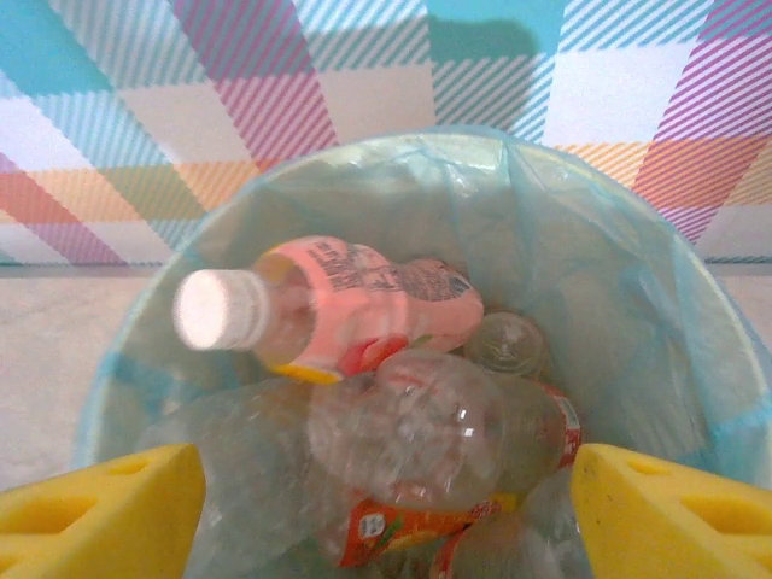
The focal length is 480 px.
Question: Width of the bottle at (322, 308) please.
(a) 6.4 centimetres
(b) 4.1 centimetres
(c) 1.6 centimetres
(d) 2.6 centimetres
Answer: a

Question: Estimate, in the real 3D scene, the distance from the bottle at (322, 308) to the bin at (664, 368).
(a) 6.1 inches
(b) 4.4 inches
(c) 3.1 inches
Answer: a

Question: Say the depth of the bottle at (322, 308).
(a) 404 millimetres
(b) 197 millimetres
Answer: b

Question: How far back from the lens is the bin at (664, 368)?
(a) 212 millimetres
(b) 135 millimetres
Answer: a

